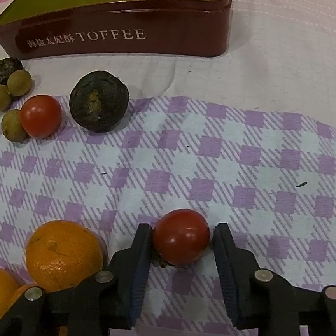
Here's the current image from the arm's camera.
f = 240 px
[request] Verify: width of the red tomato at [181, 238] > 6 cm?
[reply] no
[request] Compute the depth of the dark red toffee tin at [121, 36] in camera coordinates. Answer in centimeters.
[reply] 15.8 cm
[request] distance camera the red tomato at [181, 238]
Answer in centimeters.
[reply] 10.2 cm
